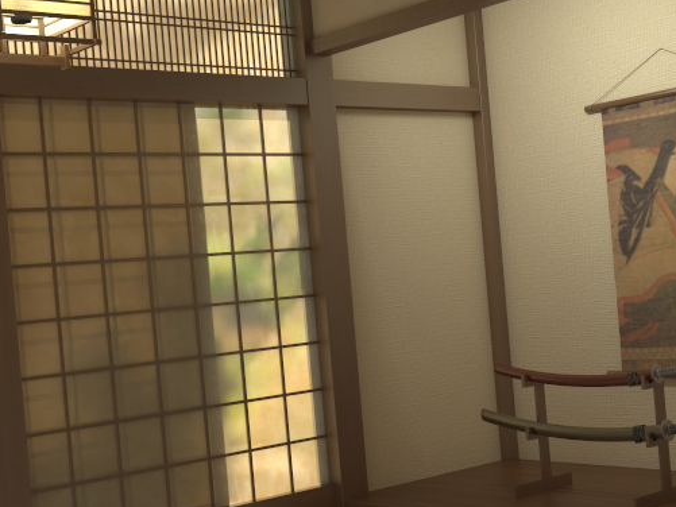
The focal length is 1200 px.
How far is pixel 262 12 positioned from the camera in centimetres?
626

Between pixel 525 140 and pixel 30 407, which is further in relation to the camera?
pixel 525 140

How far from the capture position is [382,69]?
680 cm

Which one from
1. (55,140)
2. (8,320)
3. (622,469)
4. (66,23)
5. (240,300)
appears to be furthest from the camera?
(622,469)

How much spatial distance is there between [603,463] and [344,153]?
7.42 feet

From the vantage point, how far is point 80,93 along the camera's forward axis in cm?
539

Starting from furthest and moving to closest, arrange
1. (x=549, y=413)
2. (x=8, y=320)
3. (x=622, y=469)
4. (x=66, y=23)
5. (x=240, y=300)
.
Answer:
(x=549, y=413), (x=622, y=469), (x=240, y=300), (x=8, y=320), (x=66, y=23)

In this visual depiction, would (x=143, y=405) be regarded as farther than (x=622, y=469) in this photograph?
No

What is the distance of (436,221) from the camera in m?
7.01

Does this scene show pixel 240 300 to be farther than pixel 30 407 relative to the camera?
Yes

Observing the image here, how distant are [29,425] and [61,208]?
0.99 metres

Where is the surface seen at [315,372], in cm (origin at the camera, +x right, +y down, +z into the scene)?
(-12, 63, 632)

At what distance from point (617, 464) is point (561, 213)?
1.44m

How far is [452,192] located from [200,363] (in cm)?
207

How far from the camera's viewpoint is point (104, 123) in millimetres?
5564

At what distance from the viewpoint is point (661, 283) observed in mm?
6450

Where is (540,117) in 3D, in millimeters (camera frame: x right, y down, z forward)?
(1154, -775, 7008)

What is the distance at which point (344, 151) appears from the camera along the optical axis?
21.5 feet

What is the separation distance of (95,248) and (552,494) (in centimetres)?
258

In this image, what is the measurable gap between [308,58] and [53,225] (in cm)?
175

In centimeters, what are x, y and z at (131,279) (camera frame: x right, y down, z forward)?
(-98, 12, 560)

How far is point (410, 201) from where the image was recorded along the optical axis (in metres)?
6.88

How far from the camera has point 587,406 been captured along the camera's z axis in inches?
270
